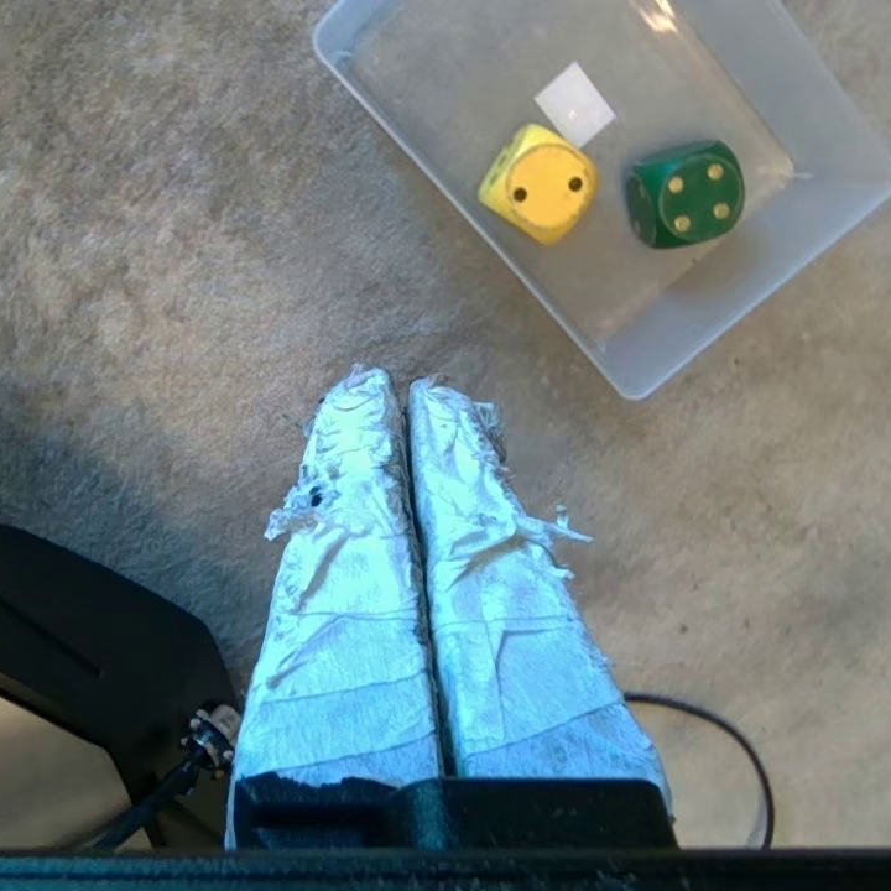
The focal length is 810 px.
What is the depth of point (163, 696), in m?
0.43
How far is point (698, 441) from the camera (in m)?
0.54
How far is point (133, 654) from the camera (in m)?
0.44
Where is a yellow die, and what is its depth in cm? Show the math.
Location: (537, 183)
Opposite edges: (512, 225), (570, 143)
Size in the image = sqrt((570 - 512)^2 + (225 - 143)^2) = 100 px
Actual size ≈ 5.0 cm
Distance from the camera = focal length * actual size / size in the image = 810 * 5.0 / 100 = 40.5 cm
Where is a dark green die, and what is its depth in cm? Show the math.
Location: (686, 192)
Opposite edges: (675, 147), (699, 243)
Size in the image = sqrt((699 - 675)^2 + (243 - 147)^2) = 99 px
Actual size ≈ 5.3 cm
Distance from the camera = focal length * actual size / size in the image = 810 * 5.3 / 99 = 43.4 cm
